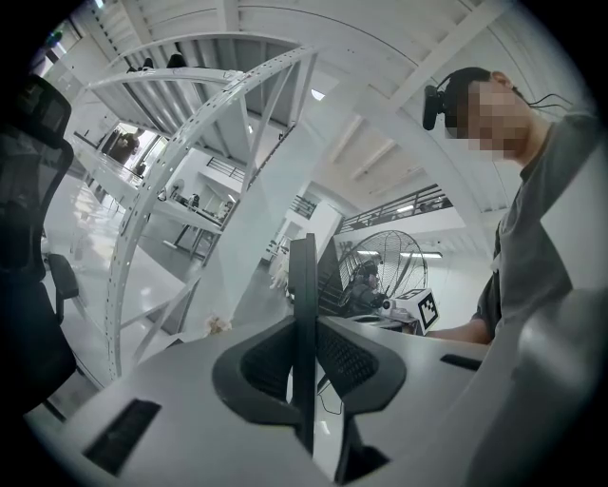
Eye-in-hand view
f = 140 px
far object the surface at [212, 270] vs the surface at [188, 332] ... The surface at [212, 270]
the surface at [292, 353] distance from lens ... 0.093 m
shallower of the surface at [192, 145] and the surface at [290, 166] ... The surface at [192, 145]
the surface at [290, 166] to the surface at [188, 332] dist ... 0.873 m
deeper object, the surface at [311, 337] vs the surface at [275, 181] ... The surface at [275, 181]
